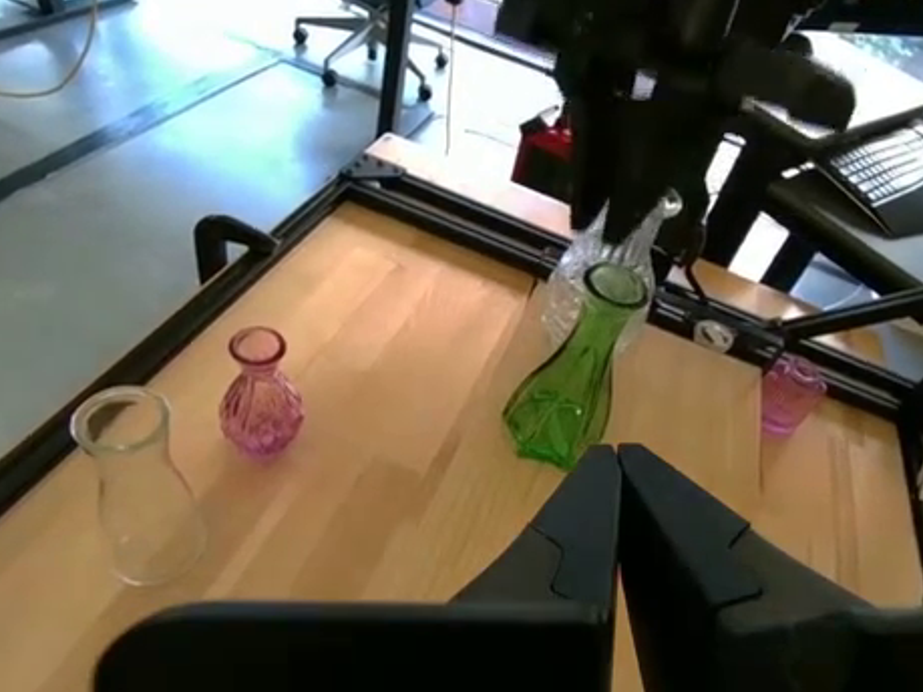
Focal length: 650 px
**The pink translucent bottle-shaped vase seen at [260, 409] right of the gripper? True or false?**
false

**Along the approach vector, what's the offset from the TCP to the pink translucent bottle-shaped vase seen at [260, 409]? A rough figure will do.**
0.34 meters

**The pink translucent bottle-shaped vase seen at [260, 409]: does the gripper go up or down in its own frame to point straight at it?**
down

